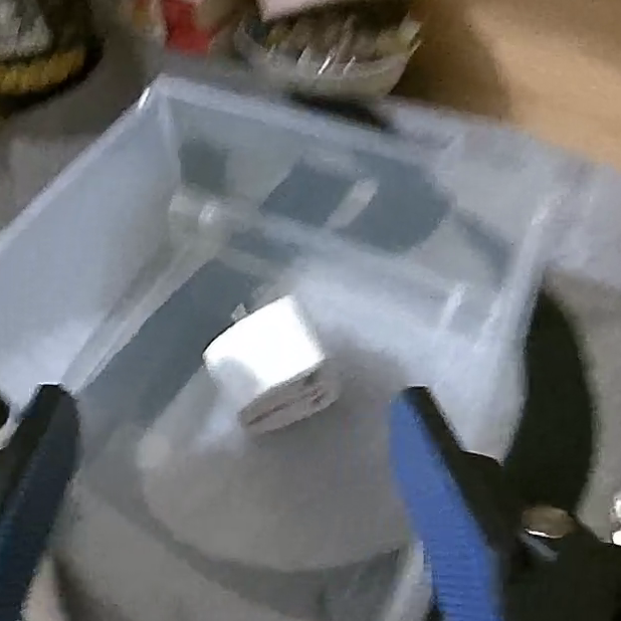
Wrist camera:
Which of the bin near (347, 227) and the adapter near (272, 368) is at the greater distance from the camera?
bin

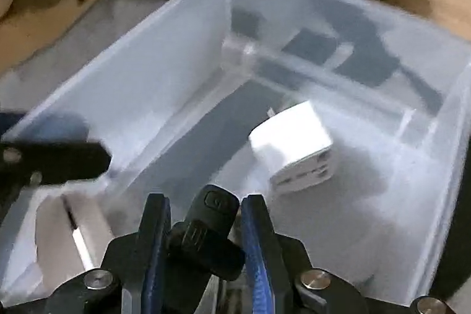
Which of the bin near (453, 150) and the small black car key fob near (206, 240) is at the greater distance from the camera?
bin

